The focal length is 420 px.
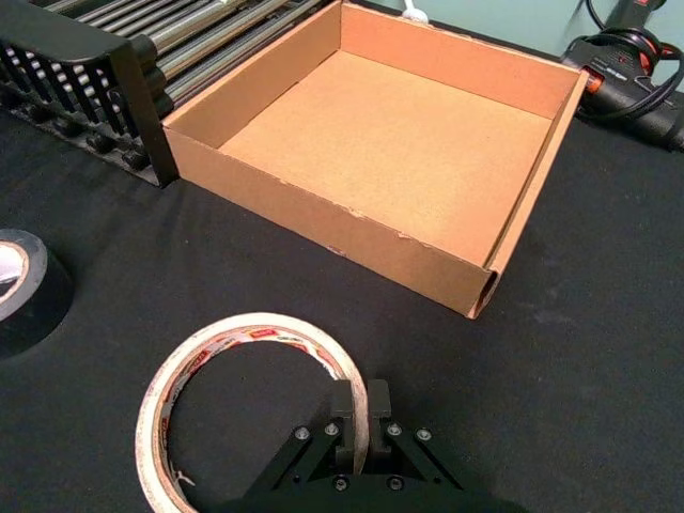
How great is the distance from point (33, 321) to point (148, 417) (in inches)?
2.91

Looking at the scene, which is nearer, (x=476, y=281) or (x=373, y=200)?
(x=476, y=281)

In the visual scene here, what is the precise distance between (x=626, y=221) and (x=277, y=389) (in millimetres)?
226

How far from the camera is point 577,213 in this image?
256 millimetres

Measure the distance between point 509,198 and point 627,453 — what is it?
0.490 feet

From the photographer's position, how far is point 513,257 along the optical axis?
0.234 metres

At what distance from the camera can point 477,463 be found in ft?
0.556

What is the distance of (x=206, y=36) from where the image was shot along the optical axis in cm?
24.6

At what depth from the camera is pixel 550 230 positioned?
24.7 cm

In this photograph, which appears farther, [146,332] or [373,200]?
[373,200]

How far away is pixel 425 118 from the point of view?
1.013 feet

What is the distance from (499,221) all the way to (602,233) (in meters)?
0.060

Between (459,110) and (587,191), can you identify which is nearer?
(587,191)

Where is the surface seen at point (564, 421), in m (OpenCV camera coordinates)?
(0.095, 0.069, 0.180)

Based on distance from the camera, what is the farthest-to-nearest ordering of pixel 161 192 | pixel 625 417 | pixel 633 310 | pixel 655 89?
pixel 655 89 > pixel 161 192 > pixel 633 310 > pixel 625 417

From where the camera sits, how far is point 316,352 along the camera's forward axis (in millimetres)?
193

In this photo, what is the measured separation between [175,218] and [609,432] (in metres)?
0.243

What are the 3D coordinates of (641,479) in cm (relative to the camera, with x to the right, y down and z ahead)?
(11.9, 8.7, 16.7)

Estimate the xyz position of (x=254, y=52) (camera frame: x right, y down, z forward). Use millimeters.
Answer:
(-61, -144, 286)

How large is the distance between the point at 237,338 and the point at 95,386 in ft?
0.212

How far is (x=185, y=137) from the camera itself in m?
0.232

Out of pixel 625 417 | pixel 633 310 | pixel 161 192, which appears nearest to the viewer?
pixel 625 417

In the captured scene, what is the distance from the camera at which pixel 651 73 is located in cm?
29.6
